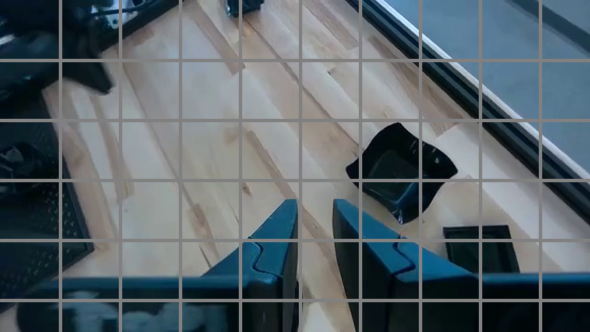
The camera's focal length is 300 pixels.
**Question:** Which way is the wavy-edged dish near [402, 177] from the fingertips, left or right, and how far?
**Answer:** 114 millimetres right.

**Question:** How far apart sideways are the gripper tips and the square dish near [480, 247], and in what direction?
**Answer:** 178 millimetres right.

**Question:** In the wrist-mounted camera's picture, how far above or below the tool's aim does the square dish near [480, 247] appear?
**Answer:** 129 millimetres down.

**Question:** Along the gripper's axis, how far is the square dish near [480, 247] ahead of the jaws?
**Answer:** Roughly 157 millimetres.

